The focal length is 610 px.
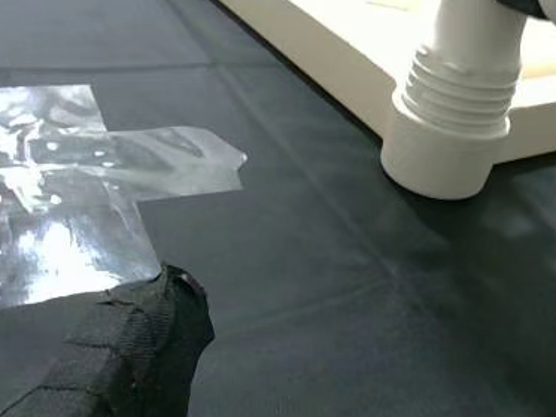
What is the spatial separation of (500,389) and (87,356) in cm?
13.8

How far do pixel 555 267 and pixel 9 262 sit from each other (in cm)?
19.3

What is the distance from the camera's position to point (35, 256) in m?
0.203

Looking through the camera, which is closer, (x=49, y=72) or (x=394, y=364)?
(x=394, y=364)

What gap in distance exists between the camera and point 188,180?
0.242m

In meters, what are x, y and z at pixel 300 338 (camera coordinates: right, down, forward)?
(0.007, 0.039, 0.182)

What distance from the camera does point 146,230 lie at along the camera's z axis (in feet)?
0.711

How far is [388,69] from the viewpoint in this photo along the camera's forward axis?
11.18 inches

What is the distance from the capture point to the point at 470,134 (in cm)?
24.0

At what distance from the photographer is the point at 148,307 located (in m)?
0.085

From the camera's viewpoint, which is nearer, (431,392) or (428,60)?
(431,392)

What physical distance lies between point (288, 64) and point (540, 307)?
208 millimetres

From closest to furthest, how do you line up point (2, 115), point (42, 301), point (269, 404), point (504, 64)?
point (269, 404) < point (42, 301) < point (504, 64) < point (2, 115)

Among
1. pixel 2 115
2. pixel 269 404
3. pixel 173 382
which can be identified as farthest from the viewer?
pixel 2 115

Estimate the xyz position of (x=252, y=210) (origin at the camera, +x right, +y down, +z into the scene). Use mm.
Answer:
(-9, 1, 230)

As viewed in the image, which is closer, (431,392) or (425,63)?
(431,392)

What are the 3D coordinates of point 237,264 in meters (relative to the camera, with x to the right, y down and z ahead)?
(-0.013, 0.019, 0.205)

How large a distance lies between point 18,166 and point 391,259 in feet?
0.474

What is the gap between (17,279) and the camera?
195 mm

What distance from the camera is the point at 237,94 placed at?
0.310 m

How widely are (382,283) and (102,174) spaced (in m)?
0.115

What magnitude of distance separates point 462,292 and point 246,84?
170 millimetres

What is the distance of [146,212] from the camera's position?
0.223 m
